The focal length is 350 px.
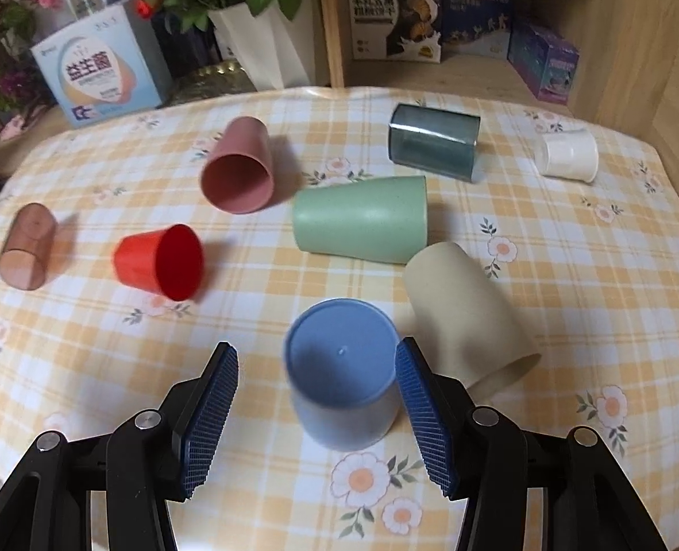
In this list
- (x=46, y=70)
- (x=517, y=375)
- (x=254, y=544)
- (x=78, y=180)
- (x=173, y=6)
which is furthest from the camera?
(x=46, y=70)

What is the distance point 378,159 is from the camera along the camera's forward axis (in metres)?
0.387

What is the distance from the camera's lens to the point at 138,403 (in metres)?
0.243

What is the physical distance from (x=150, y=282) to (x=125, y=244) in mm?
53

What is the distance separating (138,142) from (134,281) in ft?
1.035

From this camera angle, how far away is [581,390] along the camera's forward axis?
0.230 metres

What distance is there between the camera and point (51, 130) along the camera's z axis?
63.7cm

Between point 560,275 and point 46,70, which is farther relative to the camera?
point 46,70

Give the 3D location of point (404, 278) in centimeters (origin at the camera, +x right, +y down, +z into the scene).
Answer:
(4.9, 0.2, 26.4)

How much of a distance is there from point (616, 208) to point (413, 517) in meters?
0.403

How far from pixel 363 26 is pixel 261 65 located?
0.794 feet

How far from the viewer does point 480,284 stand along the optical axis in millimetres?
224

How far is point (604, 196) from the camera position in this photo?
346mm

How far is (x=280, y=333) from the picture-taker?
0.276 metres

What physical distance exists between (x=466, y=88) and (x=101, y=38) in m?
0.676

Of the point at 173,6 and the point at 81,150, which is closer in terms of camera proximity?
the point at 173,6

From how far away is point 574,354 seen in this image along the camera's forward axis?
0.246 m

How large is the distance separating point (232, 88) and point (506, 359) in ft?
2.084

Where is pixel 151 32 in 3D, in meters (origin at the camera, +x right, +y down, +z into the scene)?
(-0.352, -0.469, 0.493)

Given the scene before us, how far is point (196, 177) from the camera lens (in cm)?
39.4

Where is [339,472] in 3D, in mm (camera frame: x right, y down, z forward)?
(2, 134, 215)

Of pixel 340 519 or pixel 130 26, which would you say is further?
pixel 130 26

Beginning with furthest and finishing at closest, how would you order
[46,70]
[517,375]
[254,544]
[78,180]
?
[46,70], [78,180], [517,375], [254,544]
